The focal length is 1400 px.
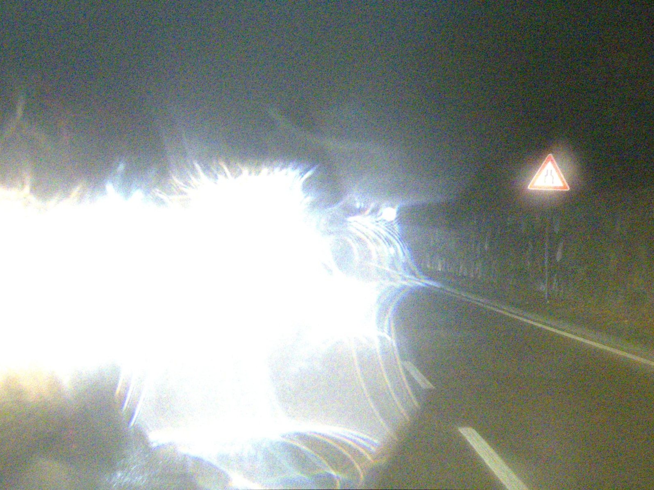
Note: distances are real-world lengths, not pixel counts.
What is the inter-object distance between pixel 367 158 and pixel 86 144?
56758mm

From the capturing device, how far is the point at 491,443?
10.5 metres

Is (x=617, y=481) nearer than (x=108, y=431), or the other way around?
(x=617, y=481)

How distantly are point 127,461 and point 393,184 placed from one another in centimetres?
5783

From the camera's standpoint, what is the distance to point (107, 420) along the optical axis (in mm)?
11631

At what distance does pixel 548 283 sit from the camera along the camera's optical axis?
93.3 feet

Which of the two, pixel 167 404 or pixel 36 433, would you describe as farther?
pixel 167 404

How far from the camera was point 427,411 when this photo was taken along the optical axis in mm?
12360

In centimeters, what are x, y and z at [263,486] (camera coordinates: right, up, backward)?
(-39, -146, -855)

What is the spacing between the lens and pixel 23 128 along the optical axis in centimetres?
1046

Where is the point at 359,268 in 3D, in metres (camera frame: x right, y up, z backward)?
(1.53, -1.13, -67.19)

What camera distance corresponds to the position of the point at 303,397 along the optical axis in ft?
43.1

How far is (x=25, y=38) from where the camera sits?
415 inches

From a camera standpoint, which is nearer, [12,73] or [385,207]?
[12,73]

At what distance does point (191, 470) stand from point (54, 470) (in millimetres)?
889

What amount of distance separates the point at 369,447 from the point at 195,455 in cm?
128

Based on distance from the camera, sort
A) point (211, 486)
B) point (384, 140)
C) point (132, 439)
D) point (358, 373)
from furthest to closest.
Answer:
point (384, 140)
point (358, 373)
point (132, 439)
point (211, 486)

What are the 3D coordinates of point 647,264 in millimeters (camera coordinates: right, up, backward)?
(5275, -327, -22966)

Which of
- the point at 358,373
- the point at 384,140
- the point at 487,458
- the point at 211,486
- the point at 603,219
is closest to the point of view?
the point at 211,486

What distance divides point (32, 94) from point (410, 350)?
9188mm

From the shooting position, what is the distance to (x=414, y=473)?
9.07 m

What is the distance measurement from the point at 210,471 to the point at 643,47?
1070 inches

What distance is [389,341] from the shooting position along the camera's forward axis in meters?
20.1
